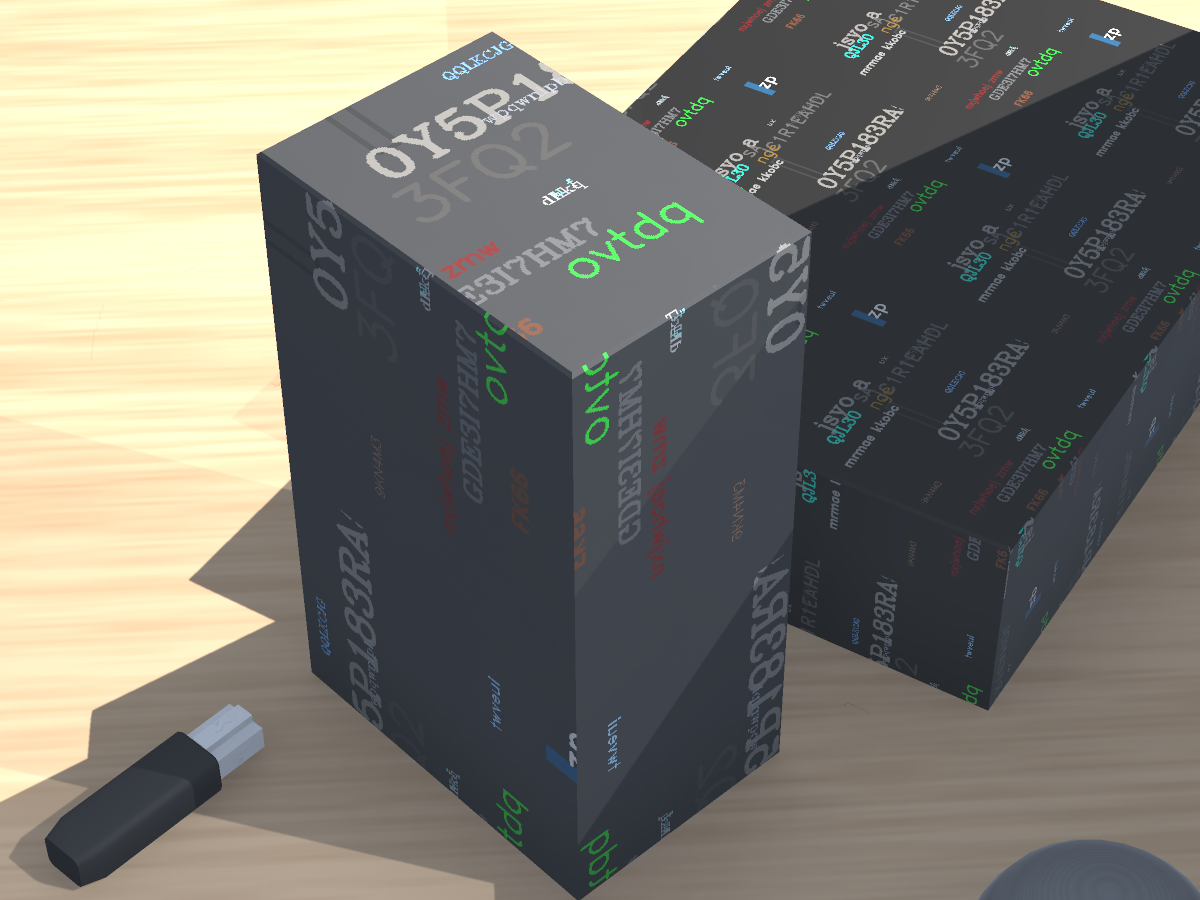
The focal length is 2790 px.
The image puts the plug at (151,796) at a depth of 64.6 centimetres.
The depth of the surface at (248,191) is 83.3 centimetres.
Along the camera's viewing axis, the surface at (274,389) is 76.8 centimetres out.
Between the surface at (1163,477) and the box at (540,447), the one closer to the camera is the box at (540,447).
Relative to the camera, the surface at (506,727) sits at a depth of 62.2 centimetres.
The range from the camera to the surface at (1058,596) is 70.0 centimetres.
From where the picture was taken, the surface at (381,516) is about 61.8 centimetres away.
